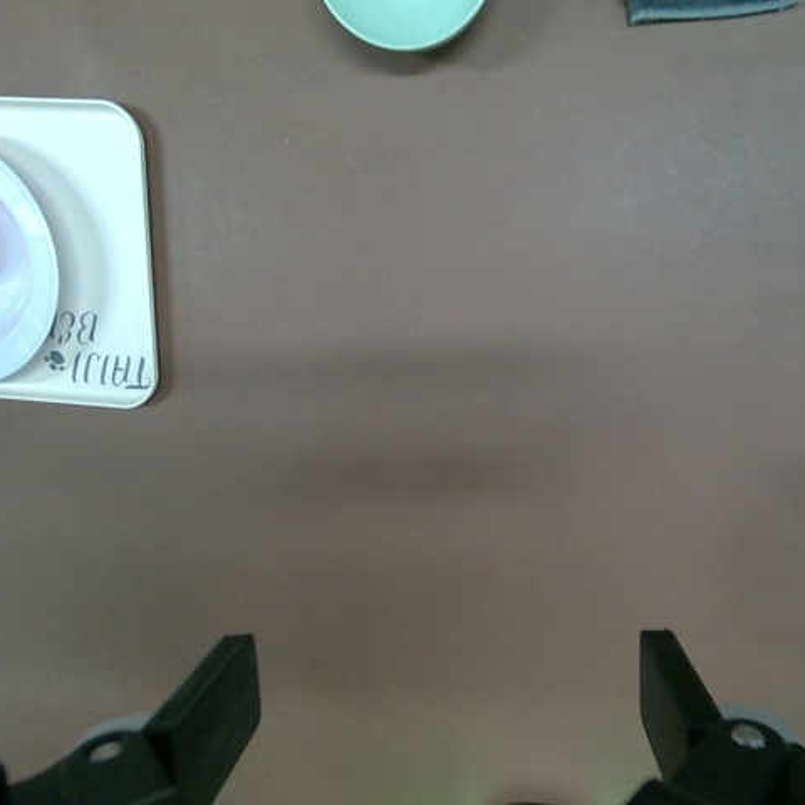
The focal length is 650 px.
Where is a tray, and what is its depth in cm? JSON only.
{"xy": [74, 151], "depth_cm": 56.0}
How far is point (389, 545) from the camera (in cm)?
60.7
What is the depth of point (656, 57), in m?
0.490
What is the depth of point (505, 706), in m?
0.630
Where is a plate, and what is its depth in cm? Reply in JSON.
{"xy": [7, 297], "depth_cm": 59.6}
